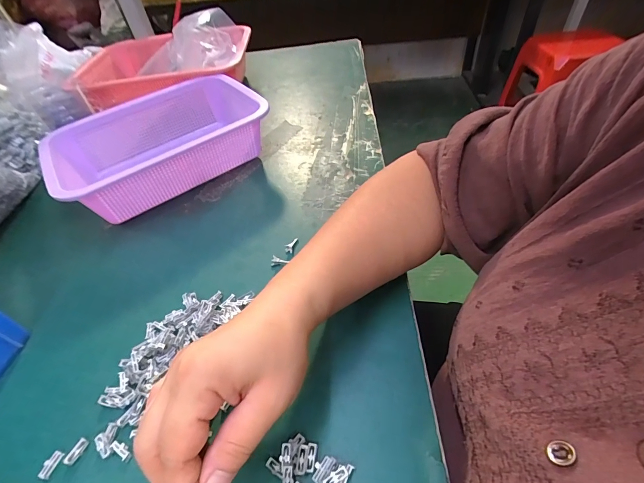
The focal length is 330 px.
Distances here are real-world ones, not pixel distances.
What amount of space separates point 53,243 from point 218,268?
0.735 feet

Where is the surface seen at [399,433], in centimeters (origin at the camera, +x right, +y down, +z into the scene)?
(5.2, 13.1, 22.6)

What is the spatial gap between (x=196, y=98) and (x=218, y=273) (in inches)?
12.21

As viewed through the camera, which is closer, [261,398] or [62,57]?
[261,398]

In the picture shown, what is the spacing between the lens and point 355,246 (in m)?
0.249

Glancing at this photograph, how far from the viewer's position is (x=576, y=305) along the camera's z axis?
0.181 metres

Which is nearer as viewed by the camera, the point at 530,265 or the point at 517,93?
the point at 530,265

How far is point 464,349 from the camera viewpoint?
0.771 ft

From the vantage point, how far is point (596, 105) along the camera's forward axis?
7.34 inches

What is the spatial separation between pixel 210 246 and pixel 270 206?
8.4cm

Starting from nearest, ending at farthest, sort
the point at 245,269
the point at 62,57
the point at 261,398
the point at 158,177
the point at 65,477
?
the point at 261,398
the point at 65,477
the point at 245,269
the point at 158,177
the point at 62,57

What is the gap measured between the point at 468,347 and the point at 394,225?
10.3 centimetres

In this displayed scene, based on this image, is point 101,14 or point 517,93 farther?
point 517,93

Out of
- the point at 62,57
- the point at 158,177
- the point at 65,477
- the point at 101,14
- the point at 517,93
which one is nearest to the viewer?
the point at 65,477

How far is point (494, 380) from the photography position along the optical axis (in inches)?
8.03

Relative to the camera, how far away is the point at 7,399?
0.277m

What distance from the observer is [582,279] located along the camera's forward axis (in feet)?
0.601

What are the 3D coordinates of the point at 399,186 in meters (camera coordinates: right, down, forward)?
(0.067, -0.048, 0.288)

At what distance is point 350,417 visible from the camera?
9.30 inches

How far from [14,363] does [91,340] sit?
2.59 inches

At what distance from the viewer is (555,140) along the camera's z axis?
204 millimetres

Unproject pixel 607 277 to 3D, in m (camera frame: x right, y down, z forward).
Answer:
(0.148, 0.019, 0.173)
